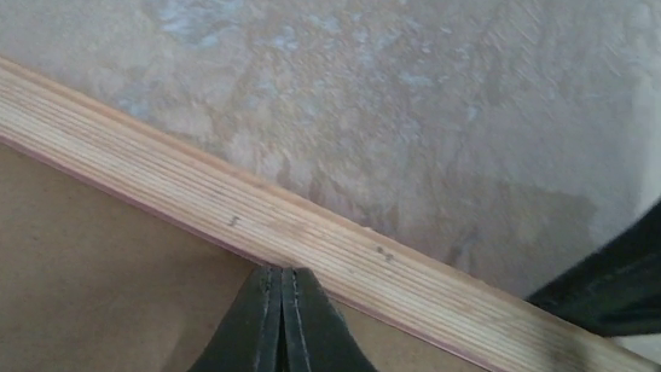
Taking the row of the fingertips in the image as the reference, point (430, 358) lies below it.
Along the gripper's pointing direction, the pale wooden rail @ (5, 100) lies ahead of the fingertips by 1.8 cm.
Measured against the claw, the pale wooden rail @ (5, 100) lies left.
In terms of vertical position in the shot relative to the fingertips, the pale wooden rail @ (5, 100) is further up.
